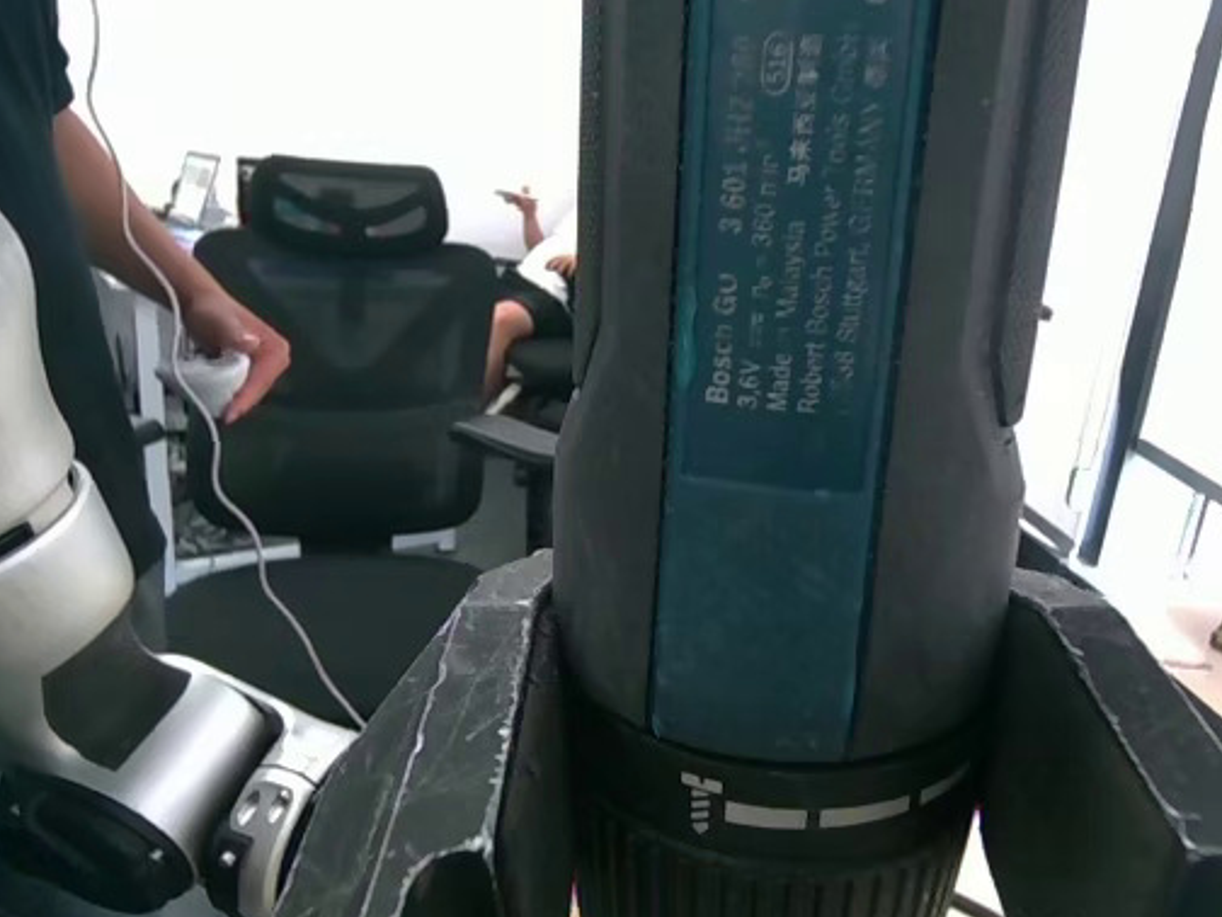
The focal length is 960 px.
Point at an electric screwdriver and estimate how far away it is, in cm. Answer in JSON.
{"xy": [830, 81], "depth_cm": 5.9}
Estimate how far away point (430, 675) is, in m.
0.07
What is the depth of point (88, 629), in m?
0.28
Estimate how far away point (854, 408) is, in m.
0.06
